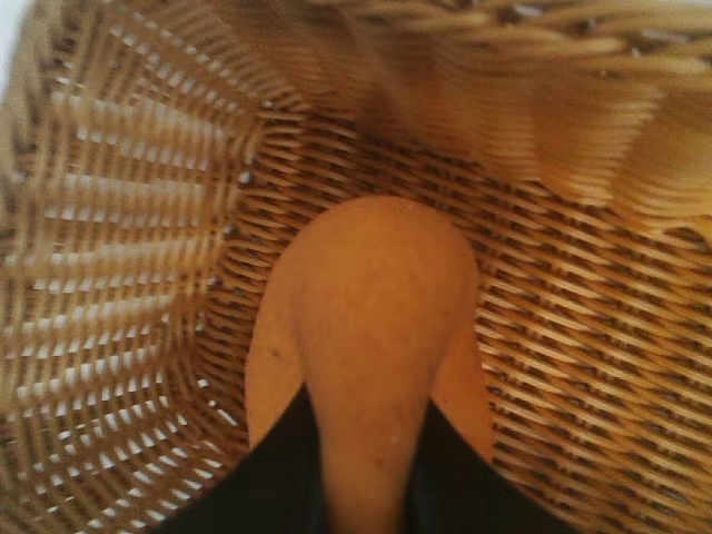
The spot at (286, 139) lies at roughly 19.8 centimetres from the camera.
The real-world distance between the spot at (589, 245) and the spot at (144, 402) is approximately 15.5 centimetres.
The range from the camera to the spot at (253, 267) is 20.6 centimetres.
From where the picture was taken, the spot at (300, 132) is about 19.6 centimetres away.
